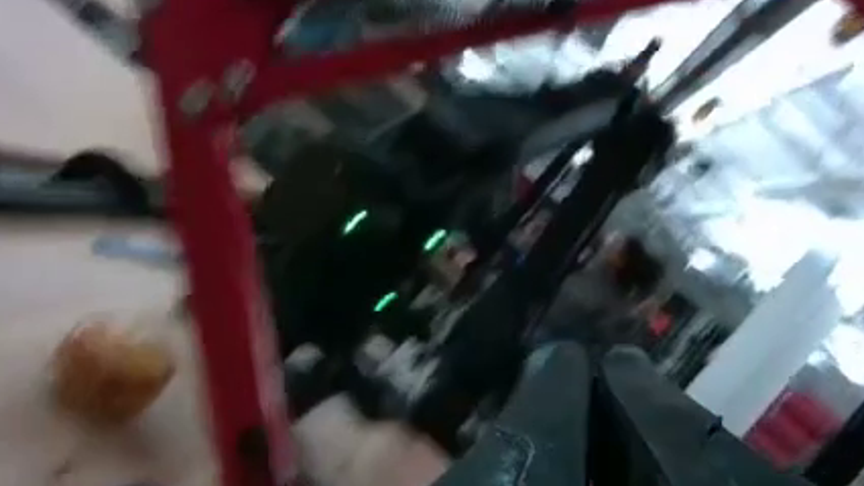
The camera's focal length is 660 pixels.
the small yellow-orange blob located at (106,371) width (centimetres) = 5.9
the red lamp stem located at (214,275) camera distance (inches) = 8.3
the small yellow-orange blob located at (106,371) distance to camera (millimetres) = 367
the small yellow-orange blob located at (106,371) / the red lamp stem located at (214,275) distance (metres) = 0.215
